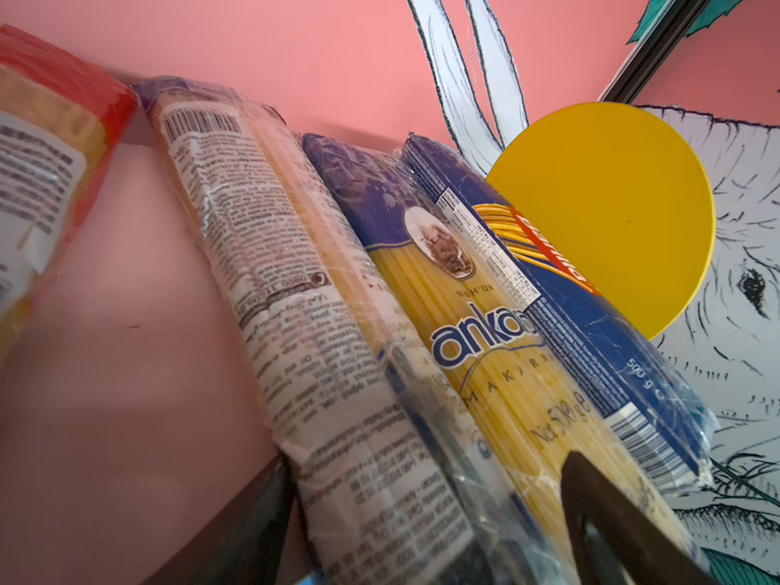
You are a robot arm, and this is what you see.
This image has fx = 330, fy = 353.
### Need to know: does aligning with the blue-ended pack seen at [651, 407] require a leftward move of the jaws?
No

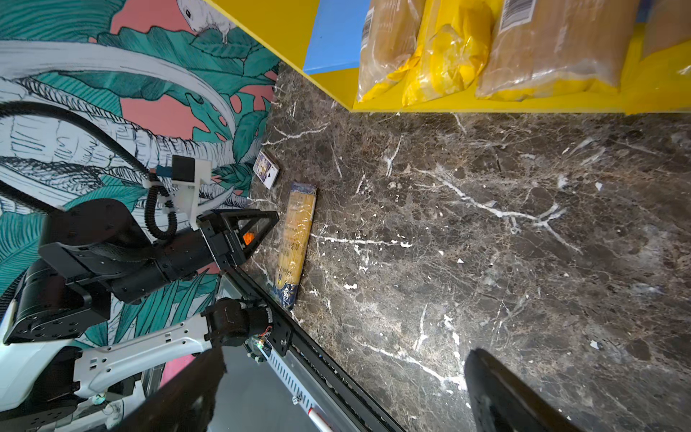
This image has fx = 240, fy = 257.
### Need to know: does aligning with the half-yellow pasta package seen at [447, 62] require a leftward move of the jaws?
No

